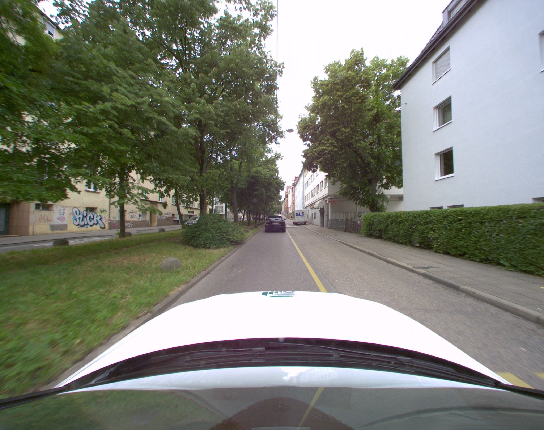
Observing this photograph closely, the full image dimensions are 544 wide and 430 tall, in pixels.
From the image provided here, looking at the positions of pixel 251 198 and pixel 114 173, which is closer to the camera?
pixel 114 173

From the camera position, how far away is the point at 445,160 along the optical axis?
47.0ft

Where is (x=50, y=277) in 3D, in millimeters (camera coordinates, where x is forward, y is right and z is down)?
(3836, -4253, 1191)

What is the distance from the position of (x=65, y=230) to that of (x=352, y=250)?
23542mm

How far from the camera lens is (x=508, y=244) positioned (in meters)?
5.47

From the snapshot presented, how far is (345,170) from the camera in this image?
17678 millimetres

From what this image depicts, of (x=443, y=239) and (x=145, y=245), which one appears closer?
(x=443, y=239)

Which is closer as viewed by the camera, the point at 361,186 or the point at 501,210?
the point at 501,210

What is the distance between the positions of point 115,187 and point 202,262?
22.9 ft

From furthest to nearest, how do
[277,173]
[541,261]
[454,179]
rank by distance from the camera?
[277,173]
[454,179]
[541,261]

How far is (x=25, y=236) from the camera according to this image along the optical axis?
49.5ft

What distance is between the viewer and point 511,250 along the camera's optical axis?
17.7 feet

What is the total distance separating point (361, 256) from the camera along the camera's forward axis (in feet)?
25.7

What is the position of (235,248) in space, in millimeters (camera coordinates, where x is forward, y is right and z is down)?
(9134, -1825, 1515)

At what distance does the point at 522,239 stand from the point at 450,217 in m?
2.29

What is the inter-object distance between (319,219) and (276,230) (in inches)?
541

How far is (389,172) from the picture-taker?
18.3 meters

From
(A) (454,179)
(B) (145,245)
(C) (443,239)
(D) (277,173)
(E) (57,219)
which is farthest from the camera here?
(D) (277,173)

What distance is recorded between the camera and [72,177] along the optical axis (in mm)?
5303

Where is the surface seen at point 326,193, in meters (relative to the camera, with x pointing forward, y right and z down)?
(26.46, 6.51, -2.58)

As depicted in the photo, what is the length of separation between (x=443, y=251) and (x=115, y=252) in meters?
11.7

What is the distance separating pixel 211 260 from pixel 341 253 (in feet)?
16.7

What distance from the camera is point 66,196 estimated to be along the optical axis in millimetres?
4592
